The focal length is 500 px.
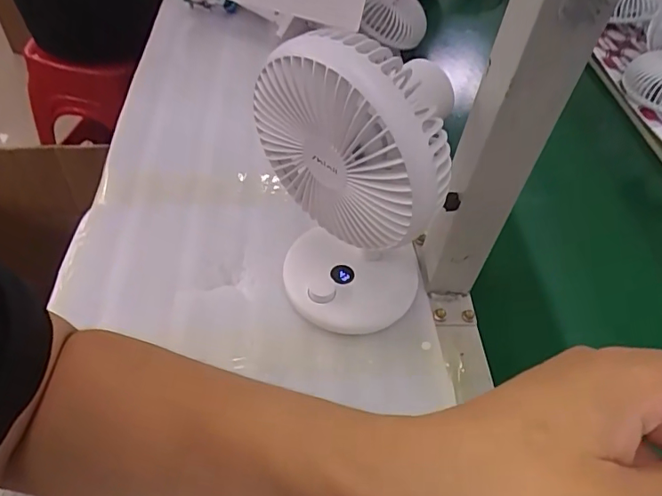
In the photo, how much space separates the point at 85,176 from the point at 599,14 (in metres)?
0.94

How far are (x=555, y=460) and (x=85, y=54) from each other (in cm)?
130.4

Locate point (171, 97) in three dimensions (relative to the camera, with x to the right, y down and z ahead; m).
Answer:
(-0.248, -0.235, 0.794)

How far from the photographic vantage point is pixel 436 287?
431 mm

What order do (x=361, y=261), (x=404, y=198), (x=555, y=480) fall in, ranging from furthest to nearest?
(x=361, y=261) > (x=404, y=198) > (x=555, y=480)

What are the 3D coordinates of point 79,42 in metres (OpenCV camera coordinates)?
(-0.567, -0.466, 1.164)

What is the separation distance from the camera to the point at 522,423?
16.1 centimetres

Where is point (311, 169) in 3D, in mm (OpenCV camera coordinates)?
(-12, -48, 311)

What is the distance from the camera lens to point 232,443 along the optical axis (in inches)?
8.41

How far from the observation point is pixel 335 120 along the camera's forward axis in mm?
268

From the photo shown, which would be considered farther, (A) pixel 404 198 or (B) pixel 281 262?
(B) pixel 281 262

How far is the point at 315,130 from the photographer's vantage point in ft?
0.93

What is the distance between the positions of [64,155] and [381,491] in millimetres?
969

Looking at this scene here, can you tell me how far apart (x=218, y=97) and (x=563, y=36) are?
0.58 m

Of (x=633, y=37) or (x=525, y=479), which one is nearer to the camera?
(x=525, y=479)

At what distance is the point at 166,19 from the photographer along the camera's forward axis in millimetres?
811

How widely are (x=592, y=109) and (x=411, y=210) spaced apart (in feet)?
1.38

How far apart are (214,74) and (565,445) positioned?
72.5cm

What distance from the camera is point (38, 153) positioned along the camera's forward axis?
0.96 meters

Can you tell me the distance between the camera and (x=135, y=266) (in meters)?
0.45

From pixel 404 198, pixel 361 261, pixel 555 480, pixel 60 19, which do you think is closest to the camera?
pixel 555 480

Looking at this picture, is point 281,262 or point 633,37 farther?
point 633,37

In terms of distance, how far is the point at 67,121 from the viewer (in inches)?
51.99
